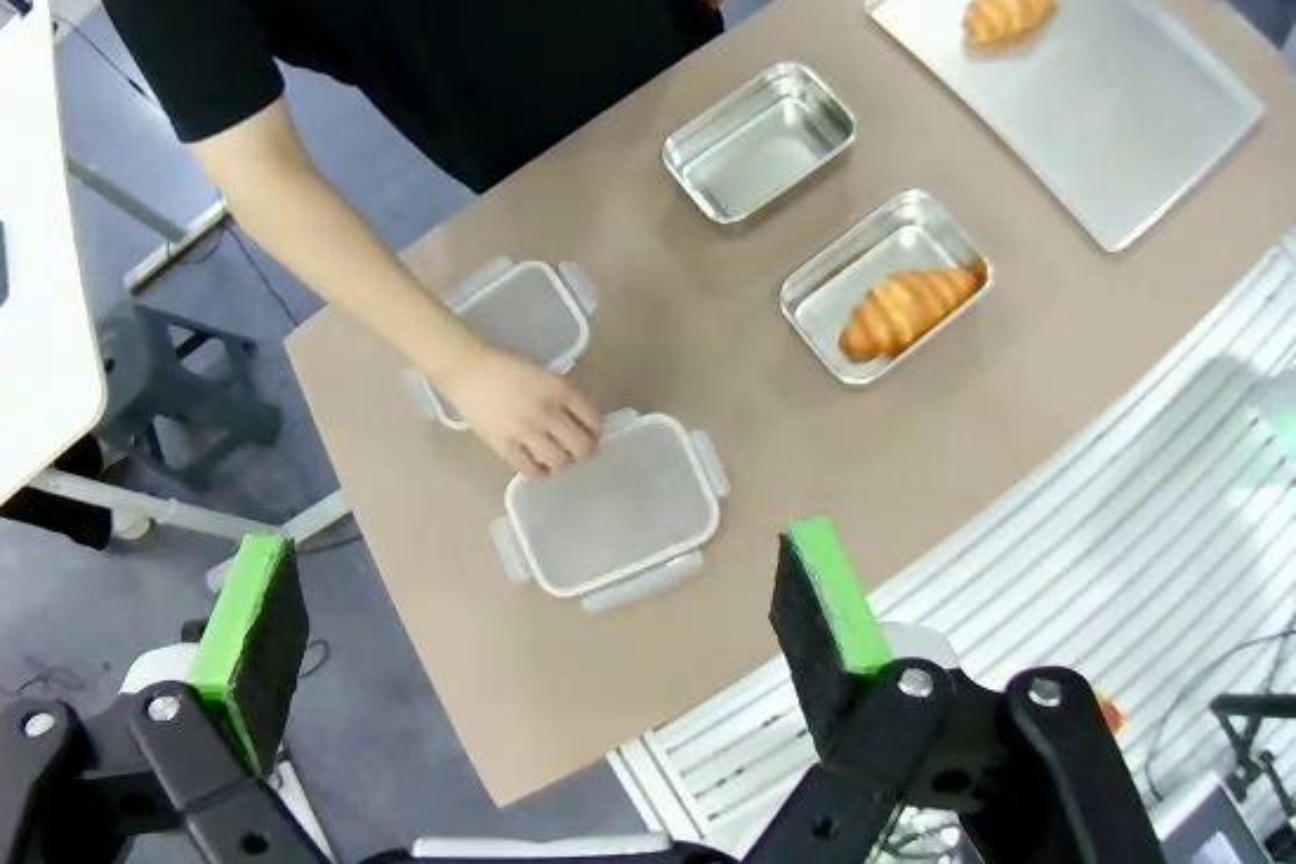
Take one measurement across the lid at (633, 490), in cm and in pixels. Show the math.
True size ≈ 21.2 cm
Endpoints: (516, 540), (716, 455)
Apparent size = √((716 − 516)² + (540 − 455)²) = 217 px
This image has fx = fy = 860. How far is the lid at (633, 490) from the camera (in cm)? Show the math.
Depth = focal length × true size / apparent size = 860 × 21.2 / 217 = 84.0 cm
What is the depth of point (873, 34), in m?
0.90
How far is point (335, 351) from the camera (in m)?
0.98
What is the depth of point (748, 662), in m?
0.71
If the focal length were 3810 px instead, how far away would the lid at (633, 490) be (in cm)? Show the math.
Depth = focal length × true size / apparent size = 3810 × 21.2 / 217 = 372.2 cm
